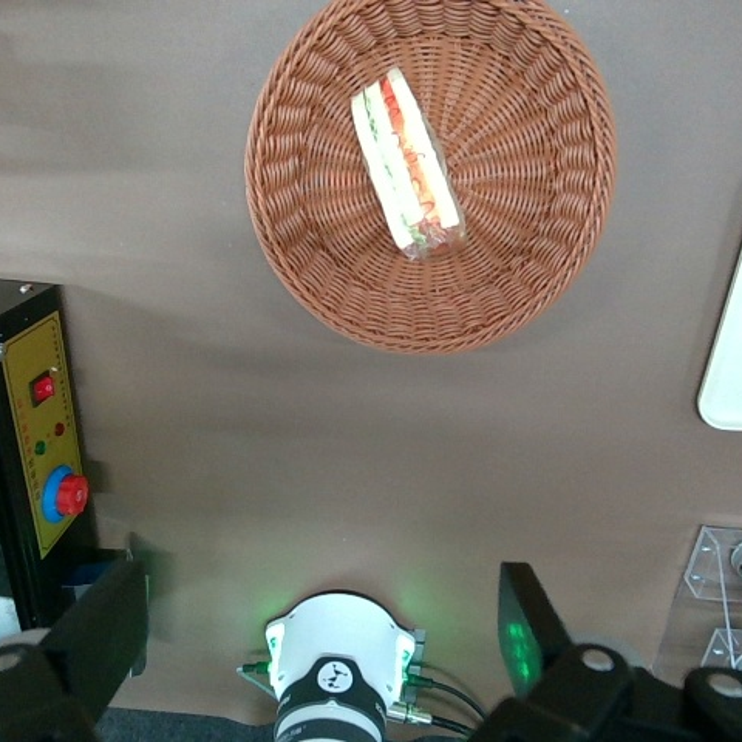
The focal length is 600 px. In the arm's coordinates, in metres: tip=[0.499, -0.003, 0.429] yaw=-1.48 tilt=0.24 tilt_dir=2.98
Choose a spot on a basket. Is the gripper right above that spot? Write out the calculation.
Basket: at (507, 85)
Spot straight below the gripper: (383, 257)
Error right in the image: about 0.101 m
Error up in the image: about 0.140 m
Image right, in the arm's axes = (cos(yaw), sin(yaw)) = (cos(-1.48), sin(-1.48)) = (0.091, -0.996)
Image up, in the arm's axes = (-sin(yaw), cos(yaw)) = (0.996, 0.091)
Move = error right * image right + error up * image up = 0.101 * (0.091, -0.996) + 0.140 * (0.996, 0.091) = (0.149, -0.088) m
New position = tip + move = (0.499, -0.003) + (0.149, -0.088) = (0.648, -0.091) m
Length of the move = sqrt(0.149^2 + (-0.088)^2) = 0.173 m
Lined up (within 0.02 m)? 0.173 >= 0.02, so no
